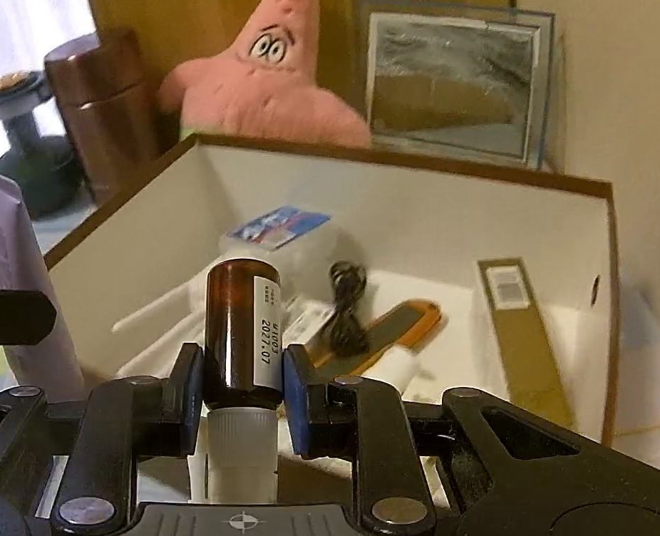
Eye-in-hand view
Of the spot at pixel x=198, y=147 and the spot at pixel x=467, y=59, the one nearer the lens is the spot at pixel x=198, y=147.
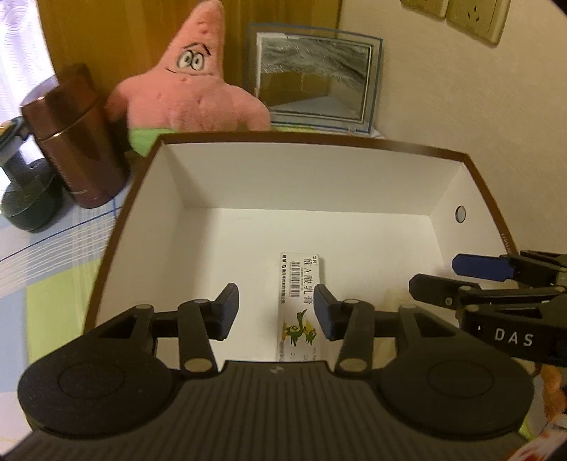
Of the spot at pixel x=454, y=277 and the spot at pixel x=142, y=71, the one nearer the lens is the spot at pixel x=454, y=277.
